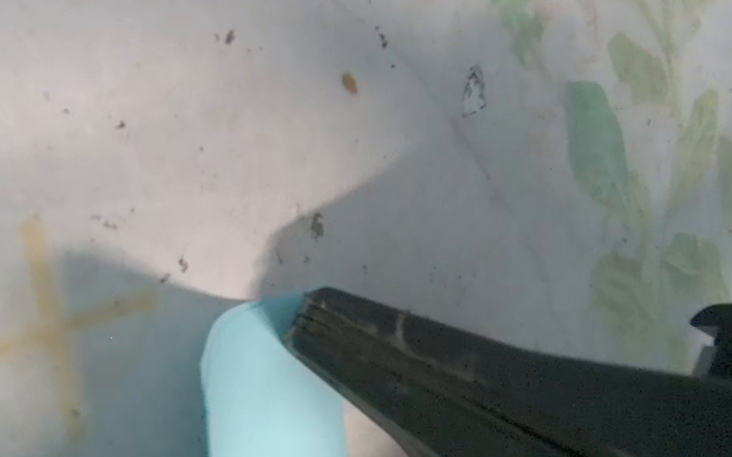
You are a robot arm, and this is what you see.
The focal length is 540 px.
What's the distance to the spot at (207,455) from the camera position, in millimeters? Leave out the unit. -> 89
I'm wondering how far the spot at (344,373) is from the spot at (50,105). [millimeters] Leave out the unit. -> 63
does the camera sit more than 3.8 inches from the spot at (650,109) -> yep
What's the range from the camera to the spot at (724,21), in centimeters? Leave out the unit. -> 27
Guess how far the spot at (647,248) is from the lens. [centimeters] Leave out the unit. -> 22
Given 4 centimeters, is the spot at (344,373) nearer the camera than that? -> nope
